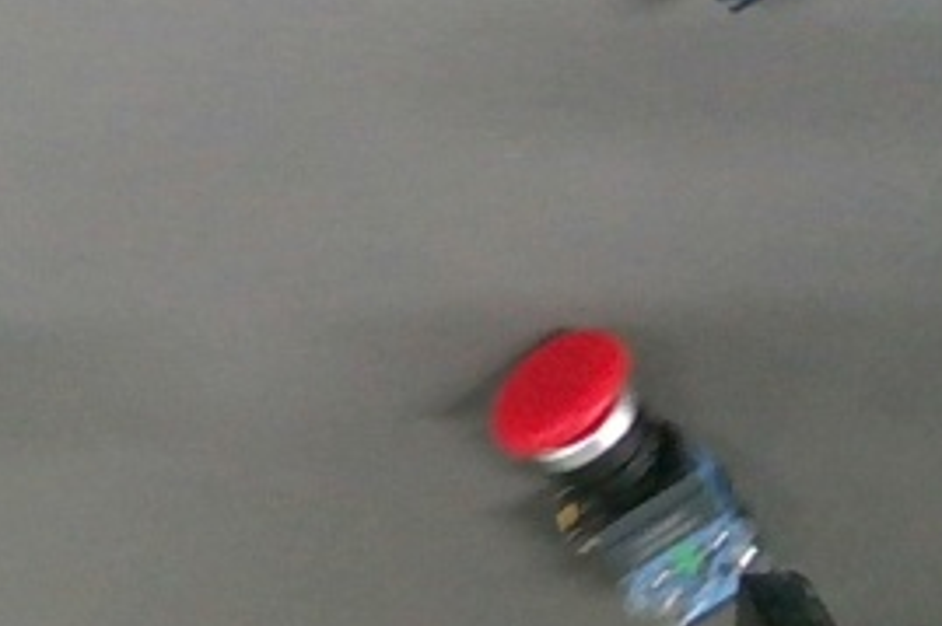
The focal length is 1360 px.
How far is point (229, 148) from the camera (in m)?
0.338
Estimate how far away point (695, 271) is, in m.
0.350
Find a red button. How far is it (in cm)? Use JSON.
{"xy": [572, 382], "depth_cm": 32.7}
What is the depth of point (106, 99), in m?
0.333
